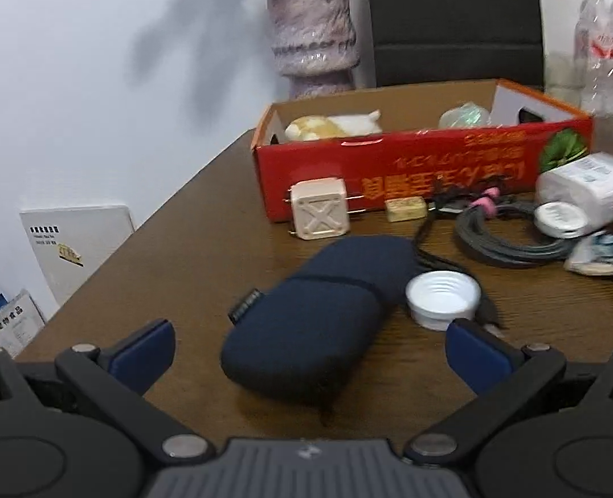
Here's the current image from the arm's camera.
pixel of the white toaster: not in view
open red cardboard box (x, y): (x=410, y=172)
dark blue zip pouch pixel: (x=313, y=315)
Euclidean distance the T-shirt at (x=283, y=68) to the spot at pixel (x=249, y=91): no T-shirt visible
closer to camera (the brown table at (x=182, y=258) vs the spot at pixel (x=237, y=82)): the brown table at (x=182, y=258)
